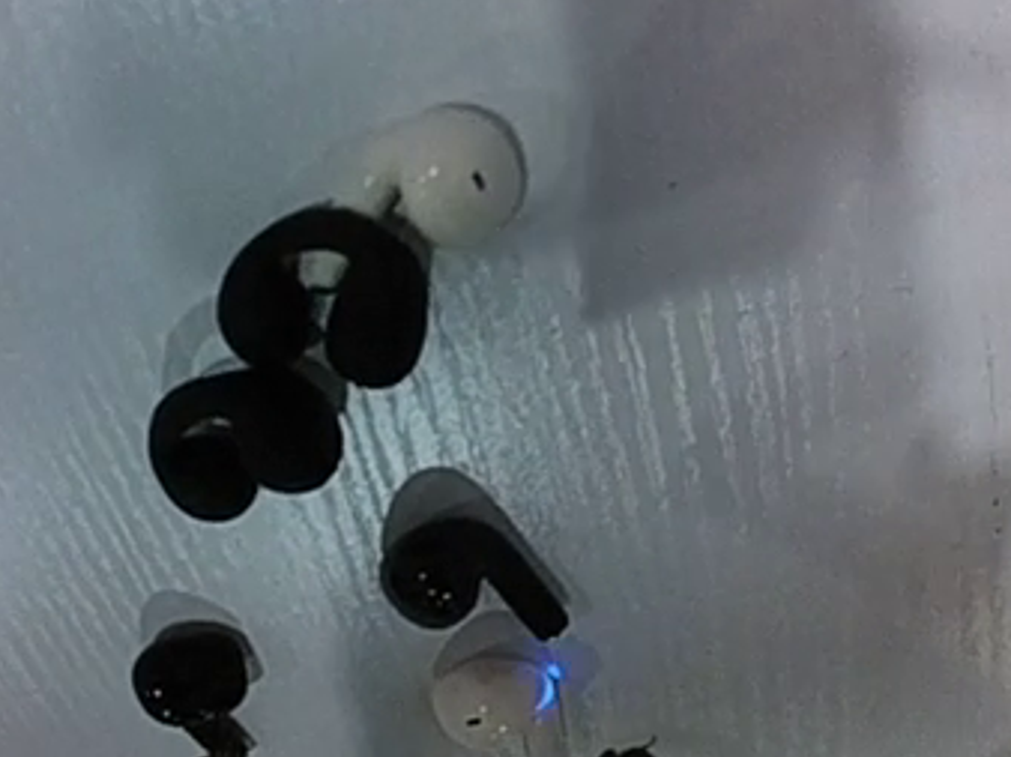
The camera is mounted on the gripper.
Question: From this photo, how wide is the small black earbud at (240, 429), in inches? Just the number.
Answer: 0.6

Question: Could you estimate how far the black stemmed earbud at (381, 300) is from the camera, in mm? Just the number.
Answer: 128

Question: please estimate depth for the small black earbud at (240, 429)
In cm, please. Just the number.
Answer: 13.3

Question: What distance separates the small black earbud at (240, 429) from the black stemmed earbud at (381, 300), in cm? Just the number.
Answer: 2.6

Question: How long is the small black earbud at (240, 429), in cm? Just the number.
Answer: 2.6

